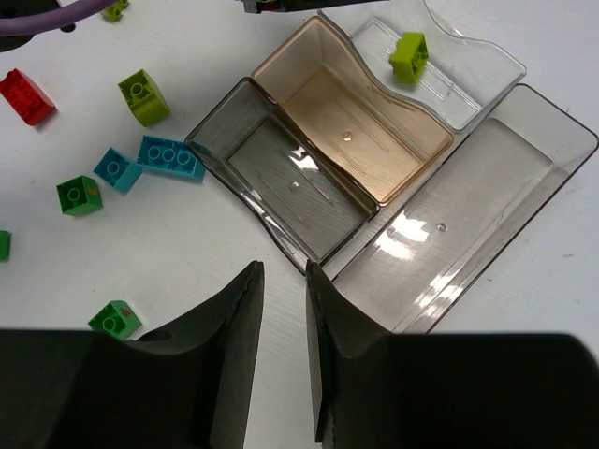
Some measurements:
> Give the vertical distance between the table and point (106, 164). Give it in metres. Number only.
0.016
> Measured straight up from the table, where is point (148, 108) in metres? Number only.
0.021
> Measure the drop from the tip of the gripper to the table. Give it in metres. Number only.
0.200
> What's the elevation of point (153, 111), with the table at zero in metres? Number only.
0.016
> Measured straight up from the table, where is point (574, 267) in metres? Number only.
0.000
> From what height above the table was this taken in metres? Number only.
0.348
